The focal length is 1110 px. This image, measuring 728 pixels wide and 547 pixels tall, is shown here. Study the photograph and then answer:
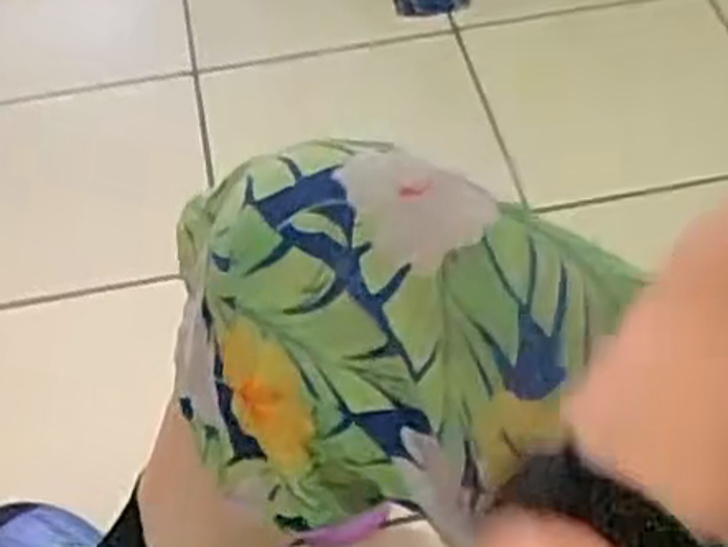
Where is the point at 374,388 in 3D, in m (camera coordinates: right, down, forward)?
(0.005, 0.048, 0.463)

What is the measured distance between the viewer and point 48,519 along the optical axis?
33.65 inches

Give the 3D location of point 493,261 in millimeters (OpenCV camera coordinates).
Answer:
(54, -5, 455)

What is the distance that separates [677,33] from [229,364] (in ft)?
3.094

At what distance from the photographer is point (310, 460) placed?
1.682 ft

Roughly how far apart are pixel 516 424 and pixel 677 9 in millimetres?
929

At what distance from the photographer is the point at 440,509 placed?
1.599 ft

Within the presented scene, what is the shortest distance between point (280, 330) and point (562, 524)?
0.710ft

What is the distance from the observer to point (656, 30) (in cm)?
126.4

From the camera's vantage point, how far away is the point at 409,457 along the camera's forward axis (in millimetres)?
477

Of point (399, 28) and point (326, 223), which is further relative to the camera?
point (399, 28)

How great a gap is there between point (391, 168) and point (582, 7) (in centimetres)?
83.3

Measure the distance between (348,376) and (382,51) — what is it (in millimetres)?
811

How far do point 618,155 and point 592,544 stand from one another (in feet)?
3.902

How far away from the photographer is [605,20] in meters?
1.239

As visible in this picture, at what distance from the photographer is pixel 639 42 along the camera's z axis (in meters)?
1.275

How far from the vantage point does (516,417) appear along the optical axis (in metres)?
0.443

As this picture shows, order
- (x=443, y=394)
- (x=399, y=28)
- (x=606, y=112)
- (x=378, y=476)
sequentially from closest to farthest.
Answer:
(x=443, y=394) → (x=378, y=476) → (x=399, y=28) → (x=606, y=112)

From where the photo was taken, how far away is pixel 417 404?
0.457 metres

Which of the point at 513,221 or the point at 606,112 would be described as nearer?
the point at 513,221

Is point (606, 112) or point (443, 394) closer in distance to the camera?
point (443, 394)

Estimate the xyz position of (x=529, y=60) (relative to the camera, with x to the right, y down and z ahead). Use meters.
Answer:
(0.191, -0.245, 1.264)

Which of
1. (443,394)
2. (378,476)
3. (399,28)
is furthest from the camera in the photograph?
(399,28)
